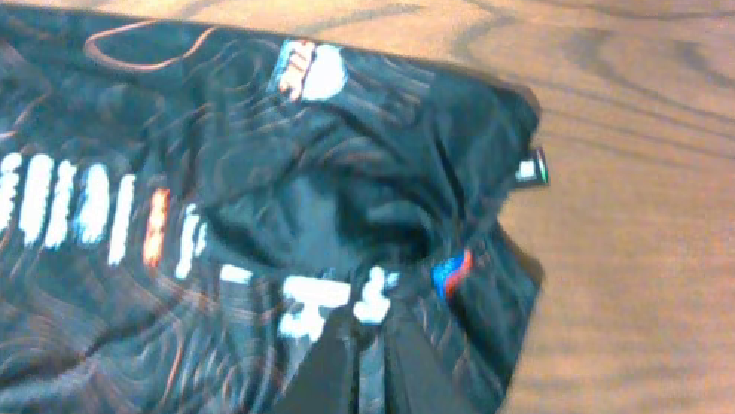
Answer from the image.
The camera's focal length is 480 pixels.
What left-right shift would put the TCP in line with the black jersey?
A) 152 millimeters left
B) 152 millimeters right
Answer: A
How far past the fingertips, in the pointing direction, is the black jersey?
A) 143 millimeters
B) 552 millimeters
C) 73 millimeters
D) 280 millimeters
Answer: D
